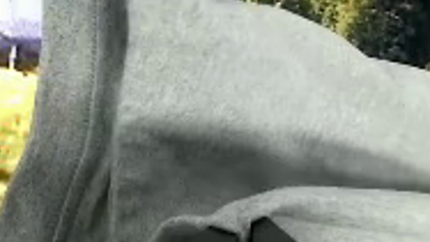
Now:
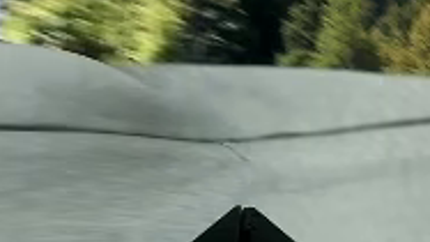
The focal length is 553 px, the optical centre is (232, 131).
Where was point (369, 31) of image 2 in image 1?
out of view
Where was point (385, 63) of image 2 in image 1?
out of view
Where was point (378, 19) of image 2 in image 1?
out of view
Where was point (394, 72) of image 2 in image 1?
out of view
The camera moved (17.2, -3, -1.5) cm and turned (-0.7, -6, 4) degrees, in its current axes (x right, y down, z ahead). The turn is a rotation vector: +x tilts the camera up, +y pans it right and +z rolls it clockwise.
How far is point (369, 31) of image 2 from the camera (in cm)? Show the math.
Match in image 1: out of view, so can't triangulate
Depth ≈ 48.8 cm
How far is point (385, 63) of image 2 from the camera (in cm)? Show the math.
Match in image 1: out of view, so can't triangulate
Depth ≈ 49.9 cm
